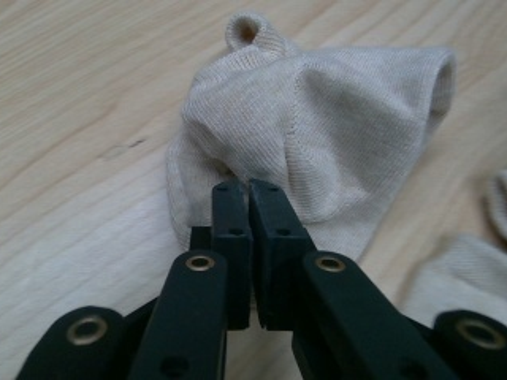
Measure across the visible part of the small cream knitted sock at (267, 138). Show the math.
Real size: about 6.3 cm
Edge pixels: (185, 124), (412, 165)
Size in pixels = sqrt((412 - 185)^2 + (165 - 124)^2) = 231 px
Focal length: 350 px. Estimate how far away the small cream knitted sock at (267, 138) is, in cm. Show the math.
Depth = focal length * real size / size in pixels = 350 * 6.3 / 231 = 9.5 cm
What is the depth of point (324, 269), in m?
0.065
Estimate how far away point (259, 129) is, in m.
0.089
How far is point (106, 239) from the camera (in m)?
0.115
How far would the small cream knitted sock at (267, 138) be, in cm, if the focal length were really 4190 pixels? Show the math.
Depth = focal length * real size / size in pixels = 4190 * 6.3 / 231 = 114.3 cm
